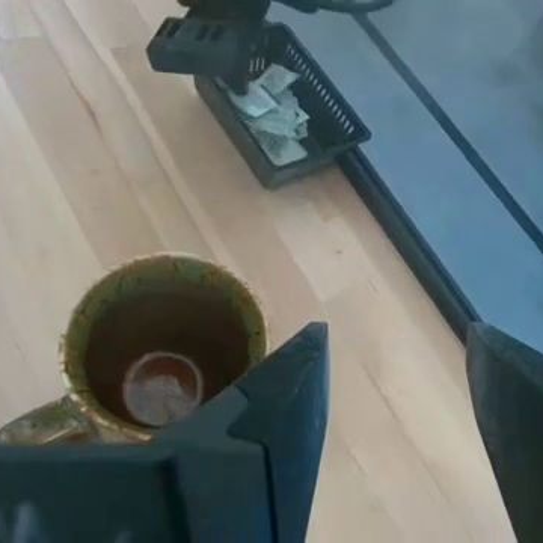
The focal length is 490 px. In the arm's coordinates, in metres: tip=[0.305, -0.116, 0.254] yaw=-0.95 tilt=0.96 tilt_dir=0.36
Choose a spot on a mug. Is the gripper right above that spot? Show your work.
Mug: pixel (162, 341)
Going straight down, the gripper lands at: (219, 494)
Offset right in the picture ≈ -0.054 m
Offset up in the picture ≈ 0.086 m
Picture right, in the arm's axes = (cos(yaw), sin(yaw)) = (cos(-0.95), sin(-0.95)) = (0.582, -0.813)
Picture up, in the arm's axes = (-sin(yaw), cos(yaw)) = (0.813, 0.582)
Move = offset right * picture right + offset up * picture up = -0.054 * (0.582, -0.813) + 0.086 * (0.813, 0.582) = (0.038, 0.094) m
New position = tip + move = (0.305, -0.116) + (0.038, 0.094) = (0.343, -0.022) m
Distance to move = sqrt(0.038^2 + 0.094^2) = 0.101 m
Lined up (within 0.02 m)? 0.101 >= 0.02, so no
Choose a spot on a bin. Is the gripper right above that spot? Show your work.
Bin: pixel (284, 106)
Going straight down, the gripper lands at: (219, 494)
Offset right in the picture ≈ 0.009 m
Offset up in the picture ≈ 0.319 m
Picture right, in the arm's axes = (cos(yaw), sin(yaw)) = (cos(-0.95), sin(-0.95)) = (0.582, -0.813)
Picture up, in the arm's axes = (-sin(yaw), cos(yaw)) = (0.813, 0.582)
Move = offset right * picture right + offset up * picture up = 0.009 * (0.582, -0.813) + 0.319 * (0.813, 0.582) = (0.265, 0.178) m
New position = tip + move = (0.305, -0.116) + (0.265, 0.178) = (0.570, 0.062) m
Distance to move = sqrt(0.265^2 + 0.178^2) = 0.319 m
Lined up (within 0.02 m)? 0.319 >= 0.02, so no
